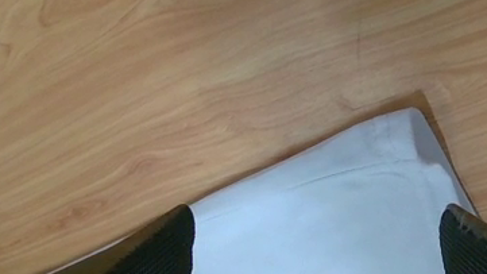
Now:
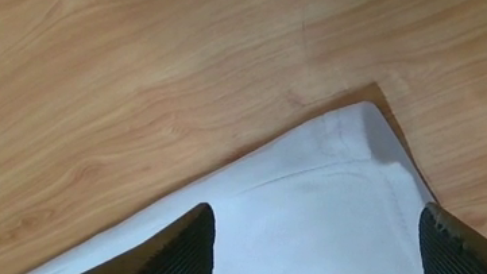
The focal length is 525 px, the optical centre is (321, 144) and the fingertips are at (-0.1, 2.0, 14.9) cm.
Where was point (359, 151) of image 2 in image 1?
[406, 152]
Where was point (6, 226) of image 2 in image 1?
[56, 215]
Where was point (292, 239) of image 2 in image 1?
[331, 235]
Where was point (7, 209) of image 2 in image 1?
[60, 199]
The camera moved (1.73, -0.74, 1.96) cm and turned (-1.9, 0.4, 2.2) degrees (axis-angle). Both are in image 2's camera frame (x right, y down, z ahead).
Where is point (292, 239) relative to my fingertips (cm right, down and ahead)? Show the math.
Same point in image 1: (331, 235)
Lens distortion: small
Without the rotation = (331, 235) rotated by (1.9, -0.4, -2.2) degrees = (330, 217)
Parallax in x = 330 - 292 = 38 px
Pixels from centre = 330 - 321 = 9 px
Depth = (focal length * move right - pixels from centre * move ahead) / parallax = (525 * 1.73 - 9 * 1.96) / 38 = (908.25 - 17.64) / 38 = 890.61 / 38 = 23.4 cm
Right of the camera = (x - centre x) * depth / focal length = (292 - 321) * 23.4 / 525 = -1.3 cm
Down from the camera = (y - centre y) * depth / focal length = (239 - 144) * 23.4 / 525 = 4.2 cm
Offset = (right, down, depth) - fingertips = (-1.3, 4.2, 23.4) - (-0.1, 2.0, 14.9) = (-1.2, 2.2, 8.5) cm
Would the fingertips close on that exact spot? no
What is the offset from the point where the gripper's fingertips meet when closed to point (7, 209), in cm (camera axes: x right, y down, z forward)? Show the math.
Same point in image 1: (60, 199)
Lens distortion: small
Without the rotation = (60, 199) rotated by (1.9, -0.4, -2.2) degrees = (58, 192)
Parallax in x = 58 - 7 = 51 px
Pixels from centre = 58 - 321 = -263 px
Depth = (focal length * move right - pixels from centre * move ahead) / parallax = (525 * 1.73 - (-263) * 1.96) / 51 = (908.25 - (-515.48)) / 51 = 1423.73 / 51 = 27.9 cm
Right of the camera ~ -17.0 cm
Down from the camera ~ 3.5 cm
Offset = (right, down, depth) - fingertips = (-17.0, 3.5, 27.9) - (-0.1, 2.0, 14.9) = (-16.9, 1.5, 13.0) cm
Would the fingertips close on that exact spot? no
